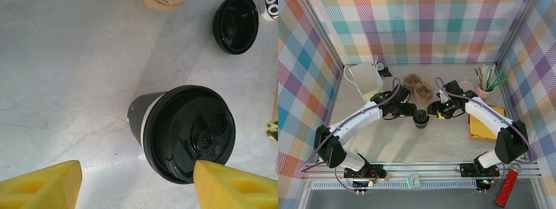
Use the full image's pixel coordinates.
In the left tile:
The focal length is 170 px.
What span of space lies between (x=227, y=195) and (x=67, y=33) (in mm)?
230

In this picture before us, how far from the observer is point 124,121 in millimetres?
250

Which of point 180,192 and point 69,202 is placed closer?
point 69,202

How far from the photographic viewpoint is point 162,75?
0.858 ft

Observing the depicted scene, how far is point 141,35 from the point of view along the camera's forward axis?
245 millimetres

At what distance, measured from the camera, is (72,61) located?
220mm

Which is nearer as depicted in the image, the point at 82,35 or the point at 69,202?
the point at 69,202

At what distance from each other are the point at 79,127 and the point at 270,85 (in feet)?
1.212

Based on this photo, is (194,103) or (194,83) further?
(194,83)

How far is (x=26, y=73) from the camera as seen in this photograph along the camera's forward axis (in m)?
0.204

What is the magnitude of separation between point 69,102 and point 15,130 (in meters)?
0.072

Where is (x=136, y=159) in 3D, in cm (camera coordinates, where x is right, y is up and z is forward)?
(0.0, -8.3, 26.2)

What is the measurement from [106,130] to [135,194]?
0.373 feet

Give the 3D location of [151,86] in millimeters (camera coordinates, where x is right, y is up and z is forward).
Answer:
(23, 27, 258)

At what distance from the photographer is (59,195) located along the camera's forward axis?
2.70 inches

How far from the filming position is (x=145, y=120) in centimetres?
15.0

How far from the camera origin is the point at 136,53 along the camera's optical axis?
24.5 centimetres
